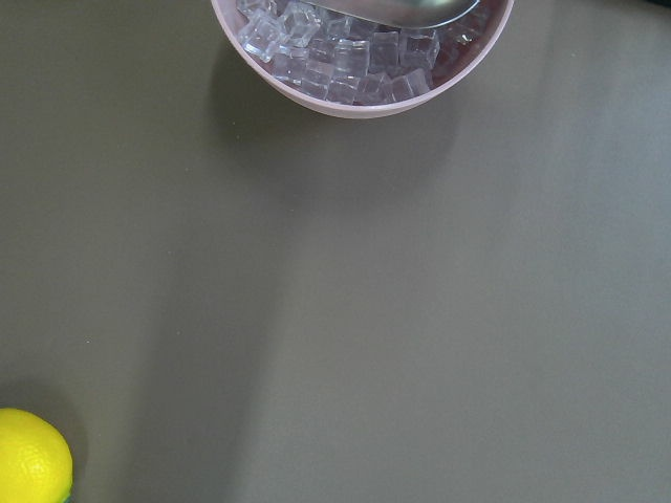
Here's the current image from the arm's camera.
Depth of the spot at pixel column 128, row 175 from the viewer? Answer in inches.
Around 15.3 inches
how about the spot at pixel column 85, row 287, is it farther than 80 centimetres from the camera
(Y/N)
N
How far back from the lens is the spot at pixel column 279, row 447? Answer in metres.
Around 0.378 metres
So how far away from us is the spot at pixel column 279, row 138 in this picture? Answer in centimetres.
Around 39.2 centimetres
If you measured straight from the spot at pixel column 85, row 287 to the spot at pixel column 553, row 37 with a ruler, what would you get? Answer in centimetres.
Around 43.0 centimetres
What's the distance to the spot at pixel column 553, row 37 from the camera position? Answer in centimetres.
Around 40.0 centimetres
